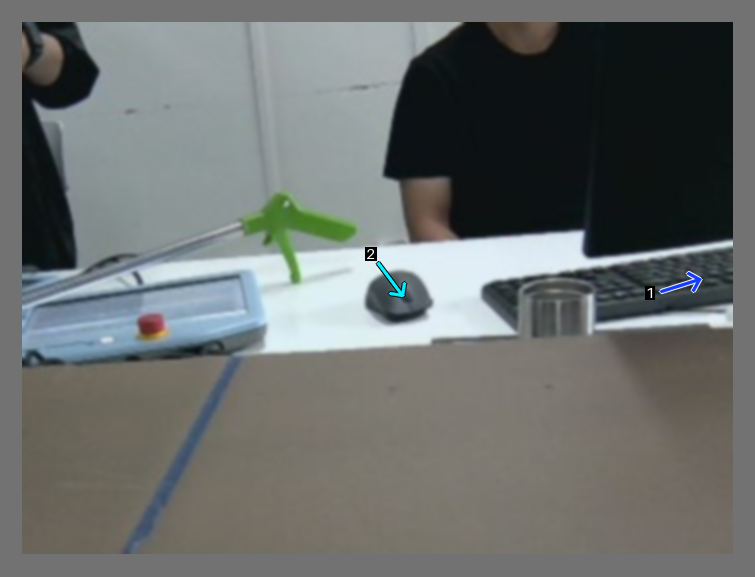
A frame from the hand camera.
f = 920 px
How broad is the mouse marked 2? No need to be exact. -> 8 cm, roughly.
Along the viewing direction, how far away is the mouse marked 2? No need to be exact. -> Looks like 105 cm.
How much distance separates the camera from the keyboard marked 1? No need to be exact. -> Its depth is about 100 cm.
